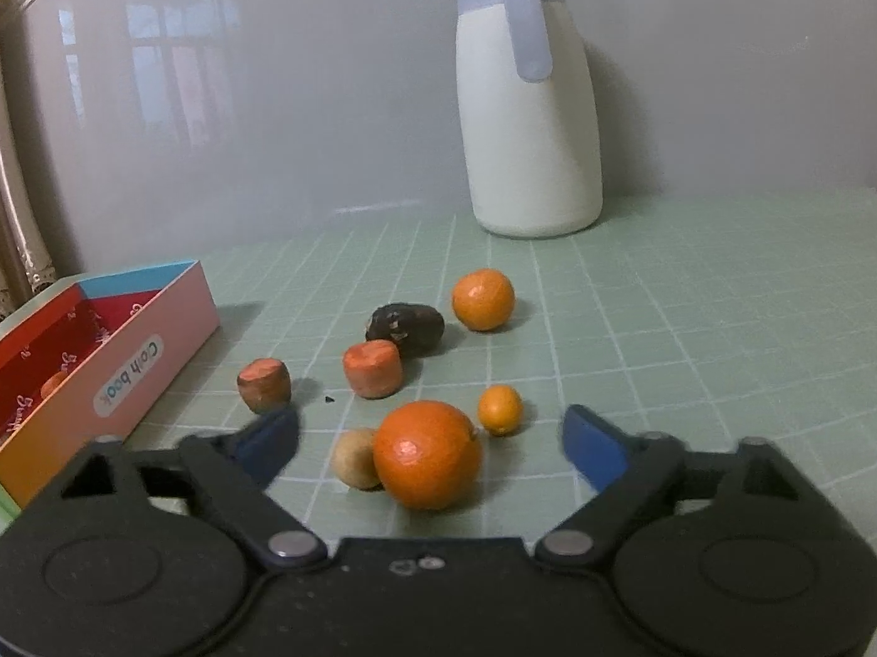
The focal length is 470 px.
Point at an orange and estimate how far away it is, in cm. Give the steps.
Pixel: (428, 452)
Opposite edges: (373, 455), (481, 455)
Apparent size = 481 - 373 = 108 px
True size ≈ 3.8 cm
Depth = focal length × true size / apparent size = 470 × 3.8 / 108 = 16.5 cm
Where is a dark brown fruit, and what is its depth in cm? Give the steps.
Pixel: (413, 327)
Opposite edges: (374, 311), (439, 342)
Apparent size = √((439 - 374)² + (342 - 311)²) = 72 px
True size ≈ 4.0 cm
Depth = focal length × true size / apparent size = 470 × 4.0 / 72 = 26.1 cm
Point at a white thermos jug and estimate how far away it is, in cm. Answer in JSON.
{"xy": [525, 92], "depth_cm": 34.1}
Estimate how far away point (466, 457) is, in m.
0.156
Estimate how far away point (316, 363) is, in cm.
28.2
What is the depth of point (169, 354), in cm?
28.2
